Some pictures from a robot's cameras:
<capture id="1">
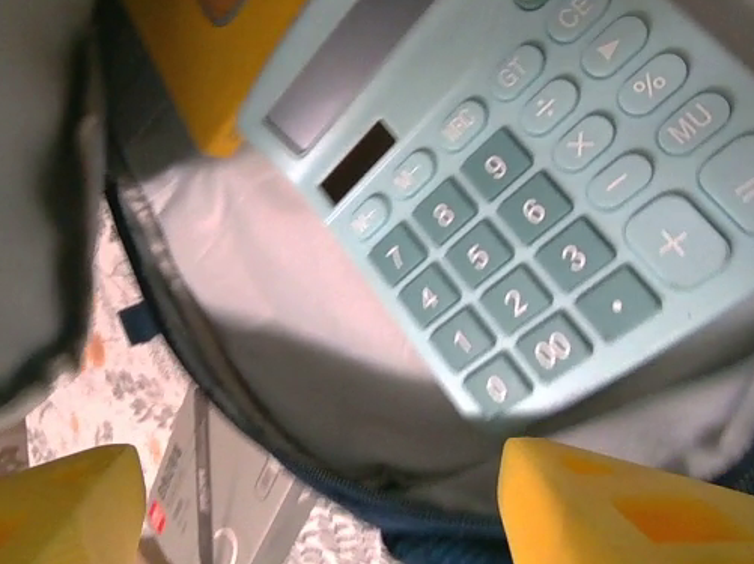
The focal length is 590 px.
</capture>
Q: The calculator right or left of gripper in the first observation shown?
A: Right
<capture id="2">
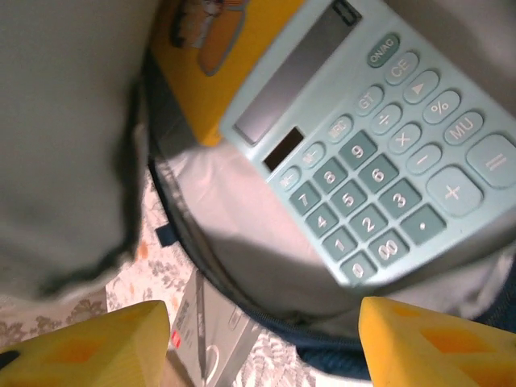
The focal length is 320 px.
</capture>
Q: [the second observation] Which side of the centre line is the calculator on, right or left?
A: Right
